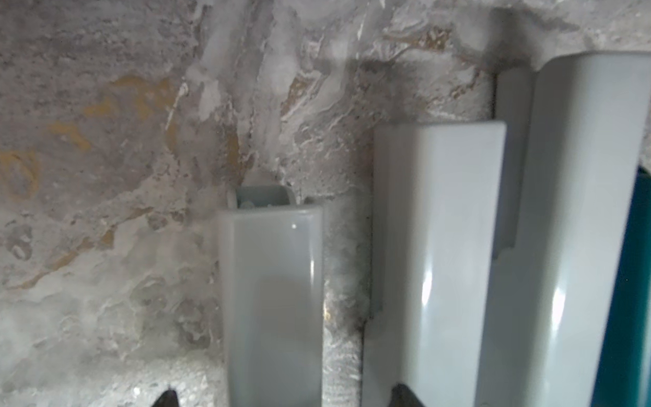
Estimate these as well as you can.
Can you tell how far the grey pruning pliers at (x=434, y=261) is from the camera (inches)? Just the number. 4.0
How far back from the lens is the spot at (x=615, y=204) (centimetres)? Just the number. 11.8
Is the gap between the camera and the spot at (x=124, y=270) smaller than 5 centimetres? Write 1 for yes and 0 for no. 0
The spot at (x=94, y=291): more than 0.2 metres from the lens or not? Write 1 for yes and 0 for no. 0
